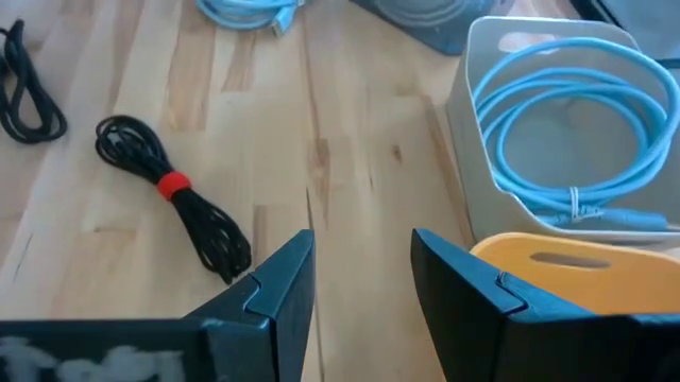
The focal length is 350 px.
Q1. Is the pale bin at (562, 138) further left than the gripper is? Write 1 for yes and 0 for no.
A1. 0

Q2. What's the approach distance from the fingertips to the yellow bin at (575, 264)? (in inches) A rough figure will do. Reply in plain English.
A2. Along where the gripper points, the separation between its tips and the yellow bin at (575, 264) is 3 in.

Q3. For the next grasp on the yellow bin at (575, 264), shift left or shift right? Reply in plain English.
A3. With respect to the fingers, the yellow bin at (575, 264) is located on the right.

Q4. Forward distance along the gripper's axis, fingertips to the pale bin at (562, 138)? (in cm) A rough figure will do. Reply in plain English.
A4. Ignoring sideways offset, the pale bin at (562, 138) is ahead of the fingertips along the gripper's axis by 23 cm.

